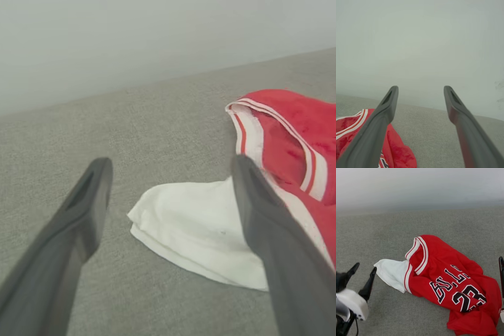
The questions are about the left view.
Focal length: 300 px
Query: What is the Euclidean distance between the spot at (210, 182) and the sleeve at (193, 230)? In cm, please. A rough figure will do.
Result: 5
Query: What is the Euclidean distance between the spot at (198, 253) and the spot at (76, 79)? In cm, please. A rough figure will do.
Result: 46
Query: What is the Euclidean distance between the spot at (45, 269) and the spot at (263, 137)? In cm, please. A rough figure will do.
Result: 22
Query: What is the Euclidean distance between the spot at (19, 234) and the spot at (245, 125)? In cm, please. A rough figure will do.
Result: 22
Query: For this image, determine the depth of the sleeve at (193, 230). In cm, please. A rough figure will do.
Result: 23
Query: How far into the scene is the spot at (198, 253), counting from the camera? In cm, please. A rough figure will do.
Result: 22
